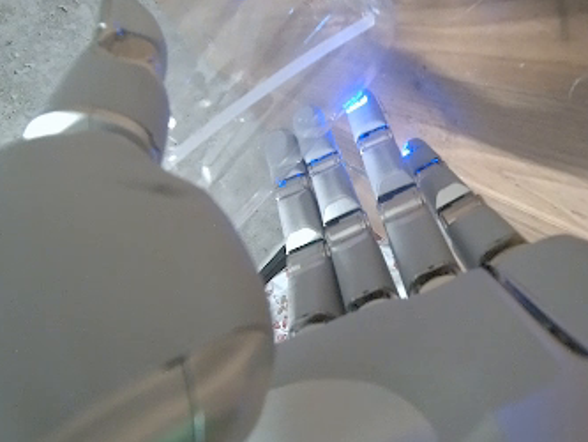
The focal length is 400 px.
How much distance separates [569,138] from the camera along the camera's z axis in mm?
128

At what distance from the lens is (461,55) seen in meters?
0.144

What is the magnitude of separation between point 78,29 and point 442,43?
0.727 meters

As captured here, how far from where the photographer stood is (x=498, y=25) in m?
0.117

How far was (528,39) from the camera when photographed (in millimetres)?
111

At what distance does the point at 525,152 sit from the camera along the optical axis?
157mm

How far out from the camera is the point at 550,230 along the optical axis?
0.188 m

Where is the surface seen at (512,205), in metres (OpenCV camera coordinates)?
(0.122, -0.008, 0.202)

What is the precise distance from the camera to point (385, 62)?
0.652 feet

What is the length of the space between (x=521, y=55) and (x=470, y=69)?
28mm

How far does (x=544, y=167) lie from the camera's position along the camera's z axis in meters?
0.153

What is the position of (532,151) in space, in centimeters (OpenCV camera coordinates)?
(10.1, -2.7, 15.1)

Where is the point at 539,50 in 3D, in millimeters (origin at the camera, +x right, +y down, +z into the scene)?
(77, -49, 111)

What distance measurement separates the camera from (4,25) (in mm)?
677
